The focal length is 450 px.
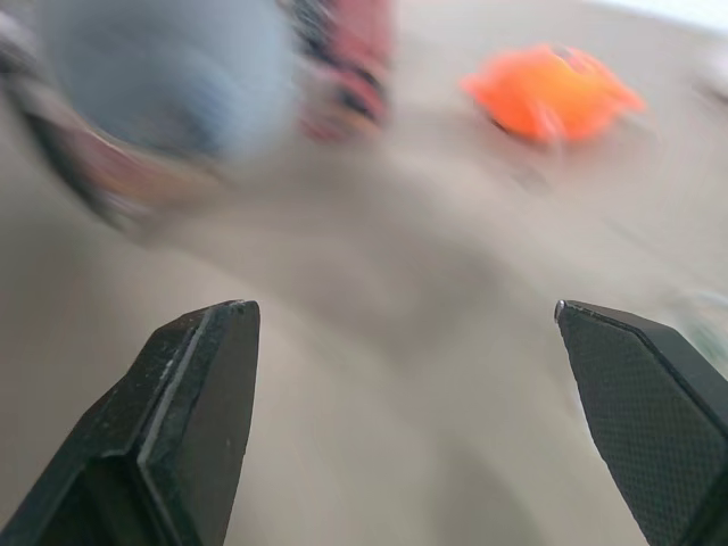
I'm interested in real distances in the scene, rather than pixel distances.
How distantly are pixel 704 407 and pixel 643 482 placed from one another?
0.019m

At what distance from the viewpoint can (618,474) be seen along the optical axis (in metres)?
0.078

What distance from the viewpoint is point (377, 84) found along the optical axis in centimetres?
29.3

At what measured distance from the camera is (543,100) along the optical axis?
11.49 inches

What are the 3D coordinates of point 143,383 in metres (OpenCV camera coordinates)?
(-0.031, 0.016, 0.062)

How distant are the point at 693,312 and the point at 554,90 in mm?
165

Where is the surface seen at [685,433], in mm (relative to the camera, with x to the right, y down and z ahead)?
(45, 23, 62)

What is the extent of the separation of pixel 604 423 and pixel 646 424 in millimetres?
14

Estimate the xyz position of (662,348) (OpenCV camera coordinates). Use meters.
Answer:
(0.047, 0.012, 0.070)

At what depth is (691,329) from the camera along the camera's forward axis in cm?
18.9

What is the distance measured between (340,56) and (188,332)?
0.811 feet

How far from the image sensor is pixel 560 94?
0.286 metres

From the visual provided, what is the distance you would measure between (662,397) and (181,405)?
0.070 meters

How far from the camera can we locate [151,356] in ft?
0.221

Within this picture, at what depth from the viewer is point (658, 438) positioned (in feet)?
0.222

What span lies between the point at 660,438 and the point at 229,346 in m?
0.070

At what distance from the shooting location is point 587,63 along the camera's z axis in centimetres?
29.1

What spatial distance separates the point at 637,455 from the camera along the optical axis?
0.073m
